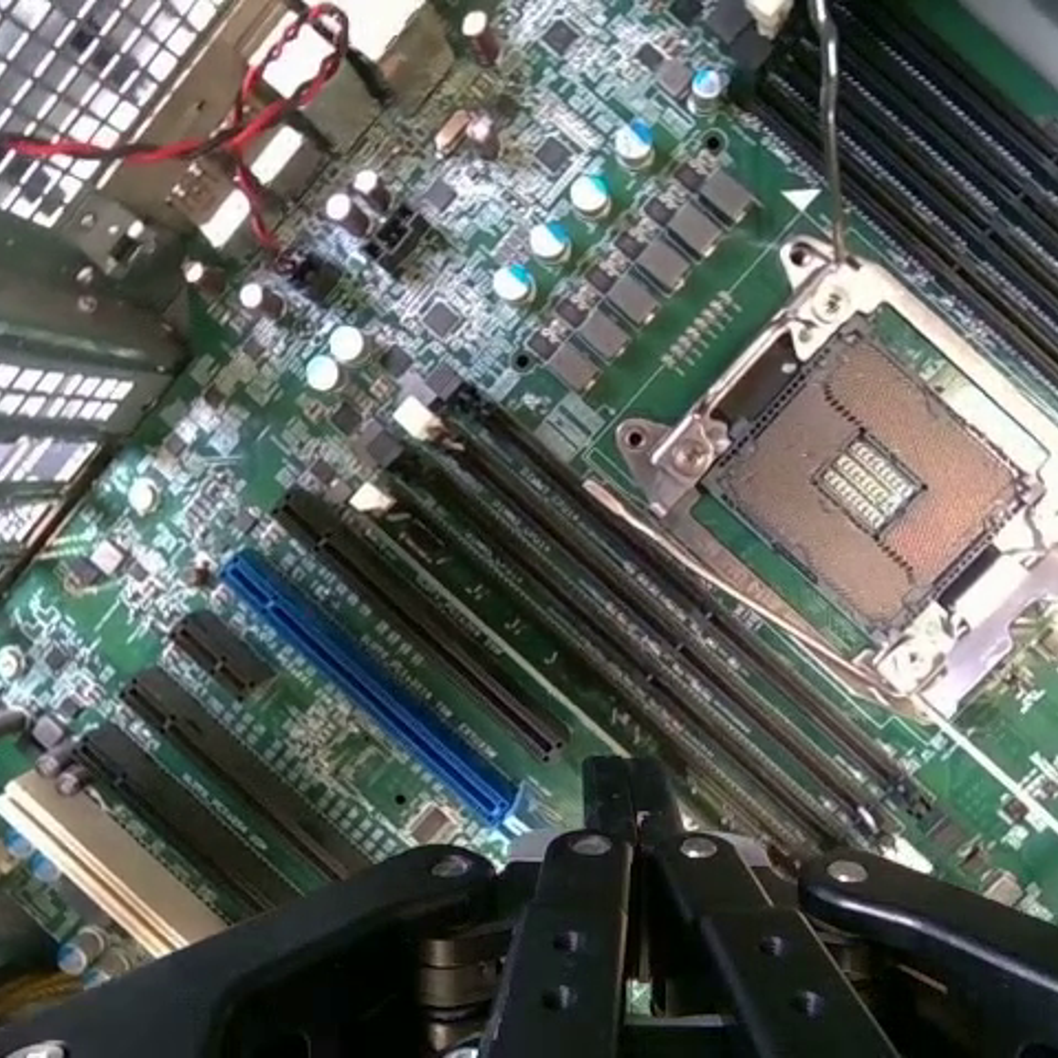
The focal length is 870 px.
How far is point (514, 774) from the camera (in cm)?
21.7
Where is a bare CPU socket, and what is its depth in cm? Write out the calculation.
Position in the image: (880, 474)
Edge pixels: (775, 396), (958, 572)
Size in the image = sqrt((958 - 775)**2 + (572 - 396)**2) = 254 px
Actual size ~ 5.8 cm
Distance from the camera = focal length * actual size / size in the image = 870 * 5.8 / 254 = 19.9 cm
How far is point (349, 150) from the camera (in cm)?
20.6
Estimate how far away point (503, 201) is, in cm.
20.4
